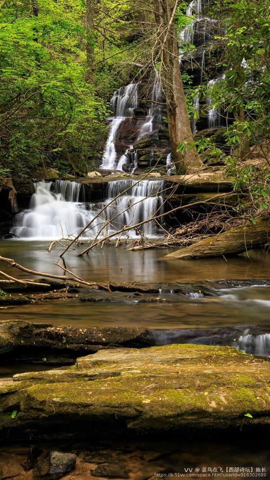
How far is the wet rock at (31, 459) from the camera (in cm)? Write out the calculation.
Opposite edges: (38, 446), (24, 470)
Physical size ≈ 17.6 cm
Size in pixels = sqrt((38 - 24)^2 + (470 - 446)^2) = 28 px
Focal length ≈ 410 px
Depth = focal length * physical size / size in pixels = 410 * 17.6 / 28 = 257.7 cm
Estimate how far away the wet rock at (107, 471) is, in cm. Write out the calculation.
Opposite edges: (90, 471), (128, 471)
Physical size ≈ 23.3 cm
Size in pixels = 128 - 90 = 38 px
Depth = focal length * physical size / size in pixels = 410 * 23.3 / 38 = 251.4 cm
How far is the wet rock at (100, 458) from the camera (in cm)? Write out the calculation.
Opposite edges: (83, 458), (114, 458)
Physical size ≈ 19.8 cm
Size in pixels = 114 - 83 = 31 px
Depth = focal length * physical size / size in pixels = 410 * 19.8 / 31 = 261.9 cm
